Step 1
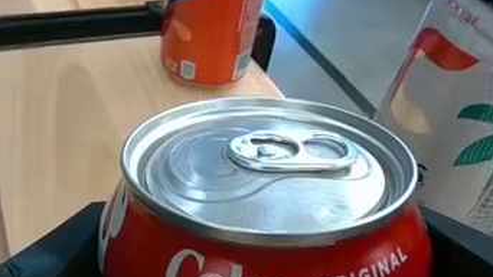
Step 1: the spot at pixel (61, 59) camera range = 336mm
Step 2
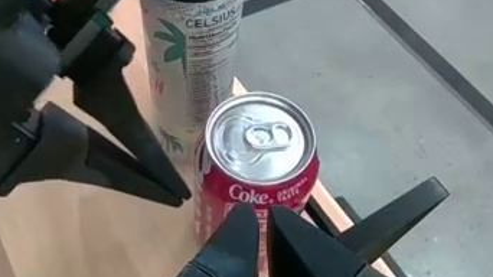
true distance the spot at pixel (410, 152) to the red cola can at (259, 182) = 1311mm
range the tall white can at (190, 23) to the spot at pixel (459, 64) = 1611mm
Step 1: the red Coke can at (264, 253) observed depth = 70mm
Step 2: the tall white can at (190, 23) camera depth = 238mm
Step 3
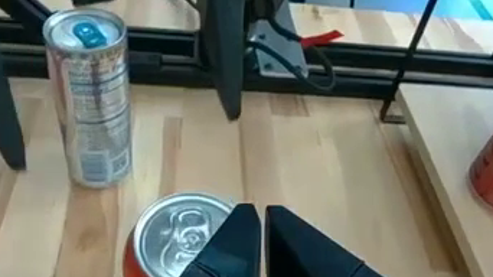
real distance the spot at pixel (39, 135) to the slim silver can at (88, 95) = 127mm
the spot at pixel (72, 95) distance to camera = 305mm
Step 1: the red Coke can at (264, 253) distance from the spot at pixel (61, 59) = 308mm
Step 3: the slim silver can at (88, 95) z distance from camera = 305mm
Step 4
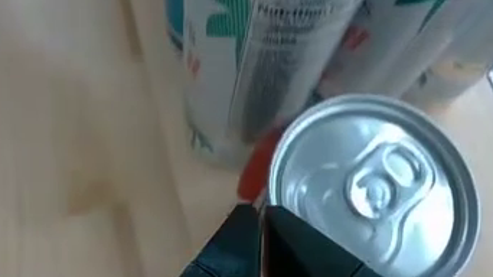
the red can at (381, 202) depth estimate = 118mm
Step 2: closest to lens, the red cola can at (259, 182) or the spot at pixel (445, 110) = the red cola can at (259, 182)
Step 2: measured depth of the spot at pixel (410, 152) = 1432mm
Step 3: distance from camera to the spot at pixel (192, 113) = 451mm
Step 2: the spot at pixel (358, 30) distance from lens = 1701mm
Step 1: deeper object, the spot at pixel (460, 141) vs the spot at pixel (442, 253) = the spot at pixel (460, 141)
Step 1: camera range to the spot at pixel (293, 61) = 2116mm
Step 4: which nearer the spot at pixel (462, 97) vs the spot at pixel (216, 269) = the spot at pixel (216, 269)
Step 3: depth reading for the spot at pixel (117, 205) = 364mm
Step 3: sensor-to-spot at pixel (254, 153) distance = 426mm
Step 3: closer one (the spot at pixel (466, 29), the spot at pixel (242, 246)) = the spot at pixel (242, 246)
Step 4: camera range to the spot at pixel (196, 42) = 159mm
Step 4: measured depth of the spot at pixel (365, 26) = 179mm
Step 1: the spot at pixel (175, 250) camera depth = 72mm
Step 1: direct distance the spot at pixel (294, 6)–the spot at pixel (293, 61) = 572mm
